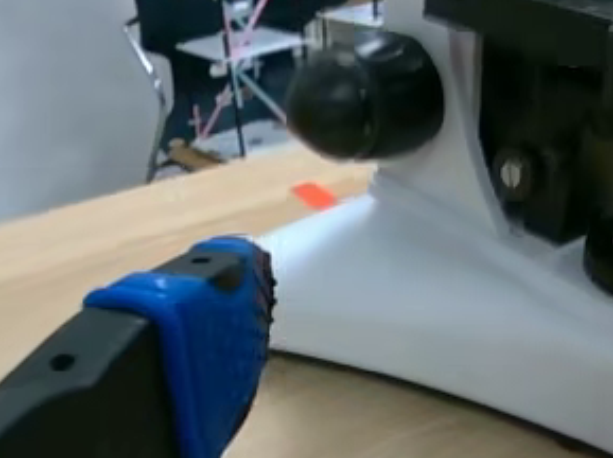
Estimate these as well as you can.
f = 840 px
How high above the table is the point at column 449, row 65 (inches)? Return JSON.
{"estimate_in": 5.5}

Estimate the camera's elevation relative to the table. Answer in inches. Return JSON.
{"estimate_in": 9.6}

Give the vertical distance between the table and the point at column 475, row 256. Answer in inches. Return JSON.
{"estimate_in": 2.6}

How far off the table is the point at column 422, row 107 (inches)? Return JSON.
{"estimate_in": 4.9}

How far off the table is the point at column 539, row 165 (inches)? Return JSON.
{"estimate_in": 4.5}

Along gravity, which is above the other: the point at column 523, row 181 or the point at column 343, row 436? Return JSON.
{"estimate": "point at column 523, row 181"}

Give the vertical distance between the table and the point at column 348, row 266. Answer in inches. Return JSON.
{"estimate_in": 2.1}

